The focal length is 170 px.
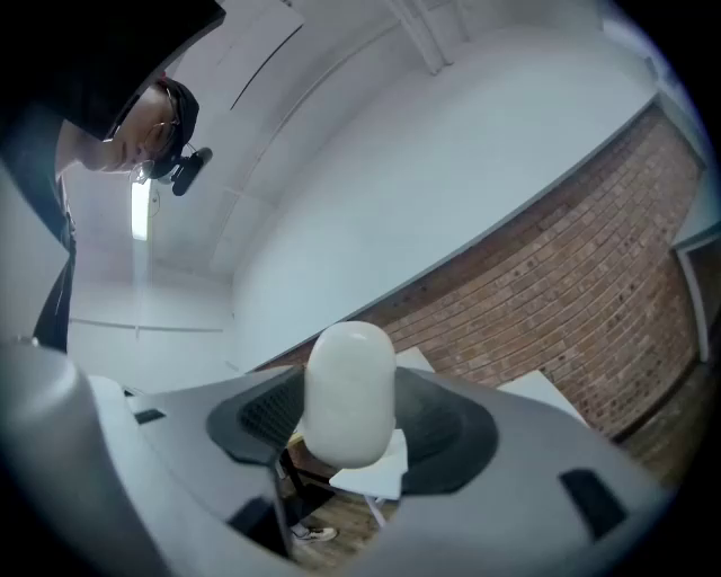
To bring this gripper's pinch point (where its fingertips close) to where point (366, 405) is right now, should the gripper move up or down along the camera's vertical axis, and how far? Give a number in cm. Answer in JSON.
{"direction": "down", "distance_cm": 2.5}

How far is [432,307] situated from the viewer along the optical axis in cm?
87.3

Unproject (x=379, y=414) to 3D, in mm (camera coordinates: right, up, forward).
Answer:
(14, -85, 99)

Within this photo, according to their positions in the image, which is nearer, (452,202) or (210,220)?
(452,202)

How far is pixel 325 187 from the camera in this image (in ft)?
4.216

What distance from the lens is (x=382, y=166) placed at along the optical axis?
100.1 cm

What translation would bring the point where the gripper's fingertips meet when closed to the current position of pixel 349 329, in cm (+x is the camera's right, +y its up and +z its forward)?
(0.1, 2.4, 0.8)

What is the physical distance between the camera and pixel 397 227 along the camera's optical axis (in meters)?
0.895

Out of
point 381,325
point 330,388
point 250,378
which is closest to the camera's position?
point 250,378

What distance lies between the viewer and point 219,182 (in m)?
1.264

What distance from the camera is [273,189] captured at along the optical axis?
63.23 inches

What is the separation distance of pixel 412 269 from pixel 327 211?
2.667 ft

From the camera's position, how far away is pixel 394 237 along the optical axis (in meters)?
0.897

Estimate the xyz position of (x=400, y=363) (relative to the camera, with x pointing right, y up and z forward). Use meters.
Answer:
(0.199, -0.357, 0.750)

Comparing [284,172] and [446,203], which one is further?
[284,172]

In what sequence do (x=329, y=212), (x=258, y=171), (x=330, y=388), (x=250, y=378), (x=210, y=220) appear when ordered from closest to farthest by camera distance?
1. (x=250, y=378)
2. (x=330, y=388)
3. (x=329, y=212)
4. (x=258, y=171)
5. (x=210, y=220)

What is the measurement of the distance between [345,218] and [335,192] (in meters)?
0.292

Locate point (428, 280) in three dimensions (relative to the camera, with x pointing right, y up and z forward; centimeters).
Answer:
(39.0, 4.0, 90.2)

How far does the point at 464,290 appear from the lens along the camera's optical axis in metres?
0.788

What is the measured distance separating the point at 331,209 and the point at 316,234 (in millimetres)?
230

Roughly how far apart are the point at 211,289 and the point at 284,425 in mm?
2940

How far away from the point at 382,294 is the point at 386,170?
80.4 centimetres

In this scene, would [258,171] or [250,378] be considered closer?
[250,378]

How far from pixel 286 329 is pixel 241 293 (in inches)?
45.93

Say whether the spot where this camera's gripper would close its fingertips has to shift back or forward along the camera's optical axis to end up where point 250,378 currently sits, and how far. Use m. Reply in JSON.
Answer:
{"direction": "back", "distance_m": 0.029}

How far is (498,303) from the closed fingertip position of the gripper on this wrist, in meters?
0.898

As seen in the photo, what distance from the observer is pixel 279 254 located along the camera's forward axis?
1.524m
